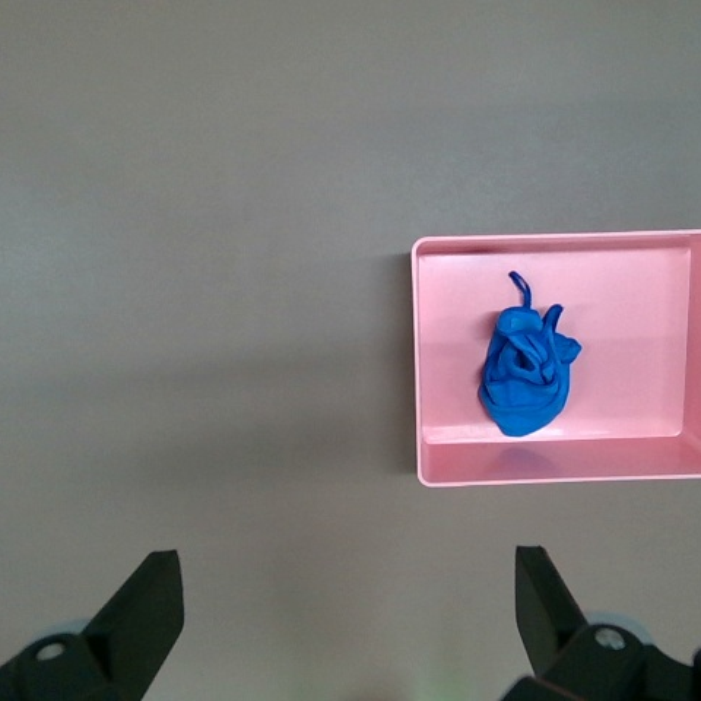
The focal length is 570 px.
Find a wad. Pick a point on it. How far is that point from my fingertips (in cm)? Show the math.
Where the fingertips would meet: at (349, 558), depth ≈ 16.4 cm
Wad: at (527, 370), depth ≈ 59.5 cm
Forward = object depth - fingertip depth = 59.5 - 16.4 = 43.1 cm
Right of the fingertips ≈ 16.0 cm
Down from the fingertips ≈ -4.1 cm
Total distance = √(forward² + right² + down²) = √(43.1² + 16.0² + (-4.1)²) = 46.2 cm
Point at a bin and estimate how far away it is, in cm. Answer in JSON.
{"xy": [579, 460], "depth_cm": 60.3}
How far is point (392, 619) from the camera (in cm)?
69.0
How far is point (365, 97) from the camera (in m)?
0.591
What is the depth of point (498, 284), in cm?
62.5
